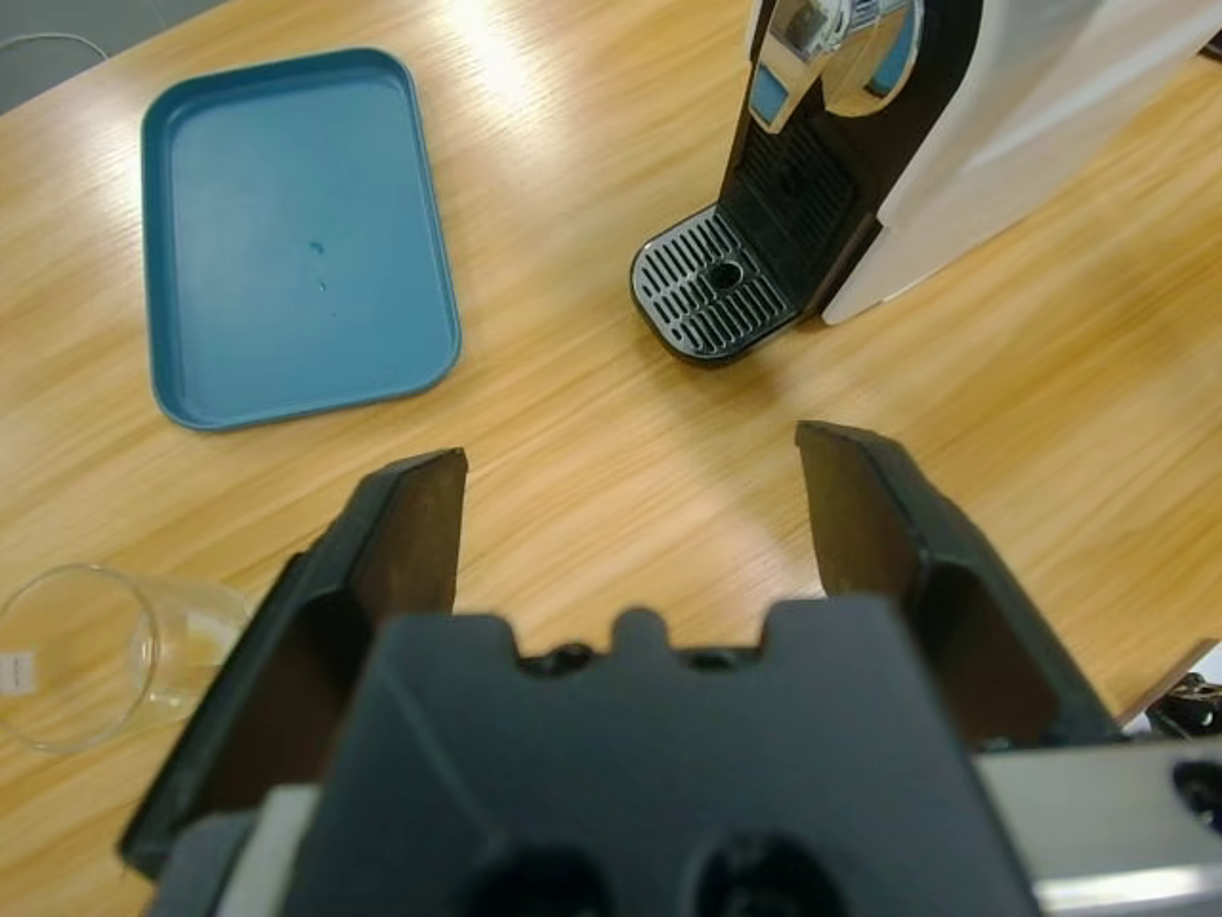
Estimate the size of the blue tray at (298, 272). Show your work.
Physical span: about 16.9 cm
Edges: (146, 266), (436, 210)
Span in the image = sqrt((436 - 146)^2 + (266 - 210)^2) = 295 px
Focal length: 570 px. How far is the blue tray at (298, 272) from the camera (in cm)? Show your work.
Depth = focal length * physical span / span in the image = 570 * 16.9 / 295 = 32.7 cm
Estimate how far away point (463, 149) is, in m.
0.353
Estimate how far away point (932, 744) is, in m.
0.046
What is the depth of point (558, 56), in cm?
36.9
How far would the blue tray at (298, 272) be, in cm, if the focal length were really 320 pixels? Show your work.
Depth = focal length * physical span / span in the image = 320 * 16.9 / 295 = 18.3 cm
